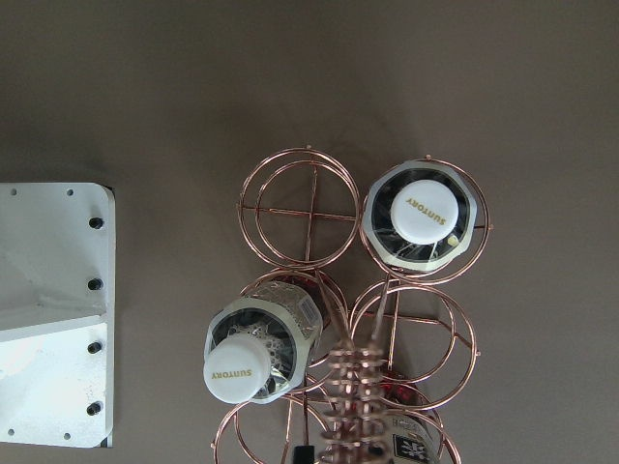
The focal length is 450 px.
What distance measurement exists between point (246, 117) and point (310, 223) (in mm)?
121

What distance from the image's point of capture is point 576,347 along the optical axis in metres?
0.409

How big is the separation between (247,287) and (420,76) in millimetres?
256

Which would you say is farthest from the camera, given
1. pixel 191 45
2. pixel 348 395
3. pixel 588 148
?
pixel 191 45

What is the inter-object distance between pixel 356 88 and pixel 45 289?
36.1cm

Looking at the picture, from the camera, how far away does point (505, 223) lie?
41.4cm

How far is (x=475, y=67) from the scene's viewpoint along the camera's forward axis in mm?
416

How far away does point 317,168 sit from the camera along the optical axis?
43.0 centimetres

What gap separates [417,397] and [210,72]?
0.363 m

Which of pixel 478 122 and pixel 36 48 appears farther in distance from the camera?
pixel 36 48

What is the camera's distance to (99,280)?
1.437ft

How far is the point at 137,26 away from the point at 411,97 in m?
0.278

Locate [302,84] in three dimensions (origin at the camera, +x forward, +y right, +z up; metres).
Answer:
(0.431, -0.008, 0.144)

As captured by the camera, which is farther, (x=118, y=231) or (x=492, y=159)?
(x=118, y=231)

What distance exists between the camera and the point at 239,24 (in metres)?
0.436

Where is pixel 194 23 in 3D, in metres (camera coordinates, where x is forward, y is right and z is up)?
(0.441, -0.113, 0.207)

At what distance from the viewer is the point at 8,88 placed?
458 mm

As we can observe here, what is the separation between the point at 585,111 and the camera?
40.7 centimetres

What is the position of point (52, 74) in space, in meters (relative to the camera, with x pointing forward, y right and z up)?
(0.454, -0.261, 0.162)

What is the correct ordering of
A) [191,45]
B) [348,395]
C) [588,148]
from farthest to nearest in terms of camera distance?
[191,45]
[588,148]
[348,395]

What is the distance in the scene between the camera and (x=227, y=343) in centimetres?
22.2

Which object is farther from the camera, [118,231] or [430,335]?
[118,231]

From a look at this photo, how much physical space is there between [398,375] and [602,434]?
19.1 centimetres
